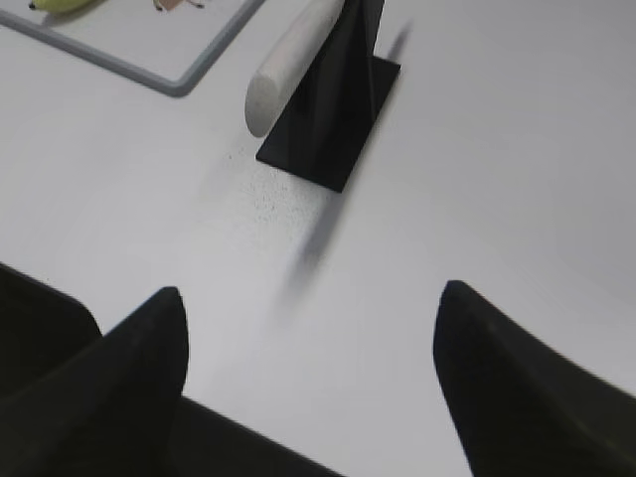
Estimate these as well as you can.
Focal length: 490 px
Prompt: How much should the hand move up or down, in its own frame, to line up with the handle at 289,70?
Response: Up: 3.9 cm.

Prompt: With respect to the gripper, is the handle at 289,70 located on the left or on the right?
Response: Left.

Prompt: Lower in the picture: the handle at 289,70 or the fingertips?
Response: The fingertips.

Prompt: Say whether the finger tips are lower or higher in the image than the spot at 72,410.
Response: Higher.

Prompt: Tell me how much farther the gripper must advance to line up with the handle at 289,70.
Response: Approximately 16.6 cm.

